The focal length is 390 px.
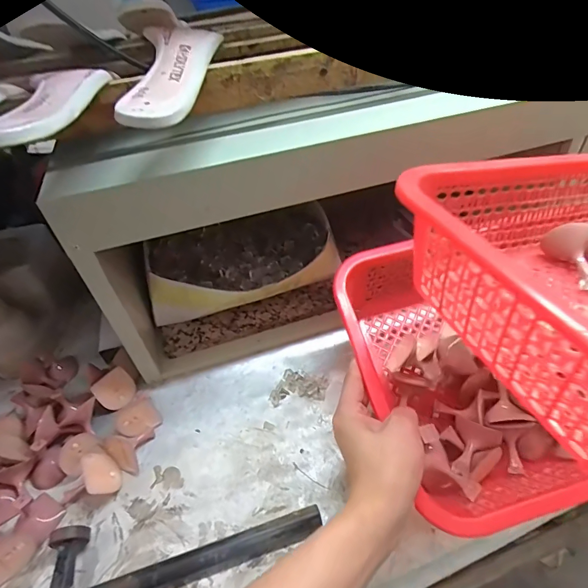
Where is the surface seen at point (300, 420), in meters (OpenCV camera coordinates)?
(0.007, 0.151, 0.468)

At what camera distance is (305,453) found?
0.441 meters

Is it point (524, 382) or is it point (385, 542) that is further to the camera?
point (385, 542)

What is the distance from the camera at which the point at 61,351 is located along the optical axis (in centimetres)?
56.3

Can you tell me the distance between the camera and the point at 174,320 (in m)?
0.556

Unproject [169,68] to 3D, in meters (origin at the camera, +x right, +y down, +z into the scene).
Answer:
(-0.107, -0.193, 0.336)

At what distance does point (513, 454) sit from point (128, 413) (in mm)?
432

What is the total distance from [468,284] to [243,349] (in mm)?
351

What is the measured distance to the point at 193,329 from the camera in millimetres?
549

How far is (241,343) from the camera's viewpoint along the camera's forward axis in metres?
0.543

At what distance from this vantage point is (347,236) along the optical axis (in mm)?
716

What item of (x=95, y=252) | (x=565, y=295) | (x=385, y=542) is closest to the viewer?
(x=385, y=542)

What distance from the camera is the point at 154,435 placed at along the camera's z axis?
0.464 meters

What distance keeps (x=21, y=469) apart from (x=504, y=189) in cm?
55.7

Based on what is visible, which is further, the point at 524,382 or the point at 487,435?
the point at 487,435

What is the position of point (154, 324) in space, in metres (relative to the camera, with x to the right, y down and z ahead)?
(-0.194, 0.043, 0.546)

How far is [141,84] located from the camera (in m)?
0.326

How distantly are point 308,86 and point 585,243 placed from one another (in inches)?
11.72

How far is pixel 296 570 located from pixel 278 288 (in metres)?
0.316

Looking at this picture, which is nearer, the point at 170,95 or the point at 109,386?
the point at 170,95

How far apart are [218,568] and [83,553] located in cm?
13.7

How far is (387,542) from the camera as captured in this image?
298 mm

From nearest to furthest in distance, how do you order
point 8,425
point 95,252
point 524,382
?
1. point 524,382
2. point 95,252
3. point 8,425
